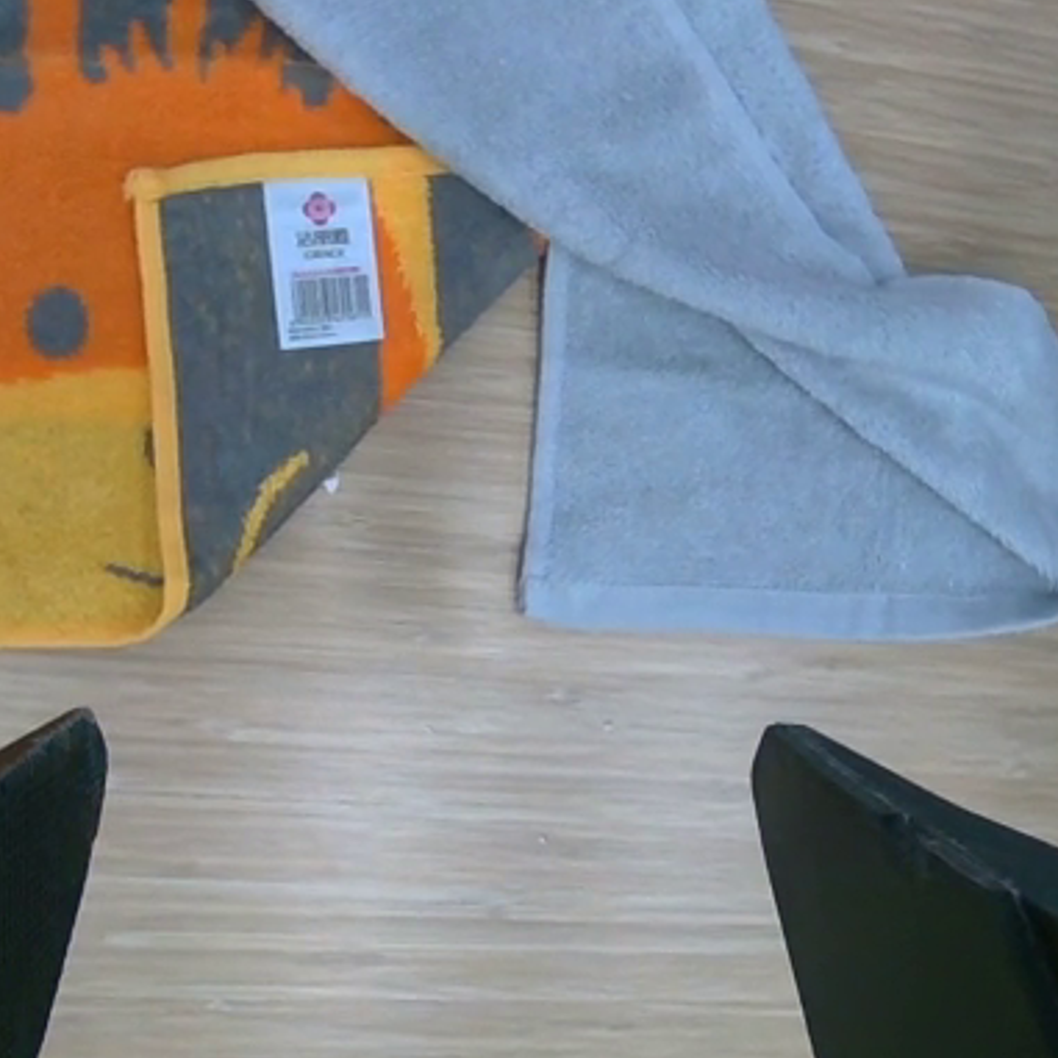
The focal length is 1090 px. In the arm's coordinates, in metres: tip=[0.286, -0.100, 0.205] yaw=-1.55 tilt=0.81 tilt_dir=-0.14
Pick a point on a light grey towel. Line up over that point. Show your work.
Light grey towel: pixel (803, 440)
Spot straight below the gripper: (342, 615)
Gap right in the image ≈ 0.150 m
Gap up in the image ≈ 0.056 m
Image right, in the arm's axes = (cos(yaw), sin(yaw)) = (cos(-1.55), sin(-1.55)) = (0.021, -1.000)
Image up, in the arm's axes = (-sin(yaw), cos(yaw)) = (1.000, 0.021)
Move = gap right × image right + gap up × image up = 0.150 × (0.021, -1.000) + 0.056 × (1.000, 0.021) = (0.059, -0.149) m
New position = tip + move = (0.286, -0.100) + (0.059, -0.149) = (0.345, -0.249) m
Length of the move = √(0.059² + (-0.149)²) = 0.160 m
Lined up before moving (within 0.02 m)? 0.160 ≥ 0.02, so no
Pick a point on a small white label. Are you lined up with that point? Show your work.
Small white label: pixel (323, 223)
Spot straight below the gripper: (342, 615)
Gap right in the image ≈ -0.006 m
Gap up in the image ≈ 0.115 m
Image right, in the arm's axes = (cos(yaw), sin(yaw)) = (cos(-1.55), sin(-1.55)) = (0.021, -1.000)
Image up, in the arm's axes = (-sin(yaw), cos(yaw)) = (1.000, 0.021)
Move = gap right × image right + gap up × image up = -0.006 × (0.021, -1.000) + 0.115 × (1.000, 0.021) = (0.115, 0.008) m
New position = tip + move = (0.286, -0.100) + (0.115, 0.008) = (0.401, -0.092) m
Length of the move = √(0.115² + 0.008²) = 0.115 m
Lined up (within 0.02 m)? 0.115 ≥ 0.02, so no
